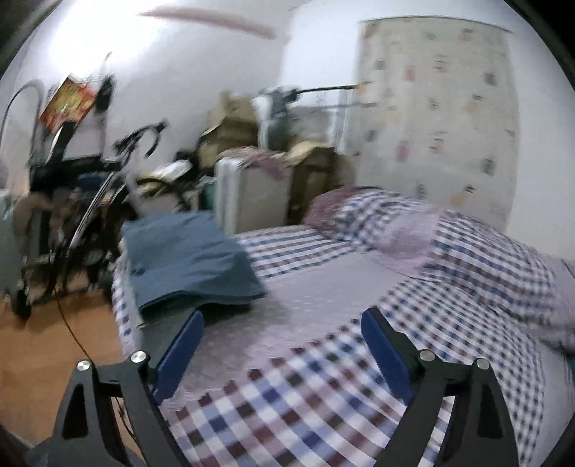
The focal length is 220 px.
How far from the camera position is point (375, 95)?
118.9cm

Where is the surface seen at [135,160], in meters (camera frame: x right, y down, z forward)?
(-1.116, -0.668, 1.294)

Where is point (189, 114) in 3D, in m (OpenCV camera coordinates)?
(-0.777, -1.112, 1.465)

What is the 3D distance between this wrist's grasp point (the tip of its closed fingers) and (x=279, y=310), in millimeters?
374

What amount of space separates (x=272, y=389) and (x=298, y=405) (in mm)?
49

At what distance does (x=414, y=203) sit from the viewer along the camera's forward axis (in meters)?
0.978

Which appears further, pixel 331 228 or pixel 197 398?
pixel 331 228

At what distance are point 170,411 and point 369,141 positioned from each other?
65.62 inches

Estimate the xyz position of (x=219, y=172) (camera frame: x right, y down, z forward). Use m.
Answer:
(-0.408, -0.480, 1.297)

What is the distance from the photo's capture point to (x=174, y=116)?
54.88 inches

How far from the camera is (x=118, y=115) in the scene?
109.4cm

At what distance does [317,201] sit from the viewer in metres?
1.108

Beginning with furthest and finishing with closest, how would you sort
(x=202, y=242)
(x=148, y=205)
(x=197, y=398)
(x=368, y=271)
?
(x=148, y=205), (x=368, y=271), (x=202, y=242), (x=197, y=398)

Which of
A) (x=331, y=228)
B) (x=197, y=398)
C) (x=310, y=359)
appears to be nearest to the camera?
(x=197, y=398)

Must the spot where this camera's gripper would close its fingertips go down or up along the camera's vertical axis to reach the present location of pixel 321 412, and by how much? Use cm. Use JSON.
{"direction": "down", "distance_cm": 21.3}

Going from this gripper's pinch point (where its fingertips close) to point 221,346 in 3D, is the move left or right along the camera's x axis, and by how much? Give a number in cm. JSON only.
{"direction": "left", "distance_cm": 11.3}

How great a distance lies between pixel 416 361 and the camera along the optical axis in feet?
0.210

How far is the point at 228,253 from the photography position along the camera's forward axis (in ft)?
1.538

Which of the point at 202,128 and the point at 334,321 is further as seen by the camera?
the point at 202,128

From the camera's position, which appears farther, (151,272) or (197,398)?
(151,272)

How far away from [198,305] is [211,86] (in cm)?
192.0

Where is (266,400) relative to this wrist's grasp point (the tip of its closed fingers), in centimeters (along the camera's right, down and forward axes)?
(-2.7, 19.5, 15.0)

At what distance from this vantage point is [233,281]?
427 millimetres

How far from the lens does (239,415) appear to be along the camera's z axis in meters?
0.251

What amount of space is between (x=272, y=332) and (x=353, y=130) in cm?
151.3

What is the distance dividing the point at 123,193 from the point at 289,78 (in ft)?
5.988

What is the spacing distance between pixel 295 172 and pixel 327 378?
128.6 centimetres
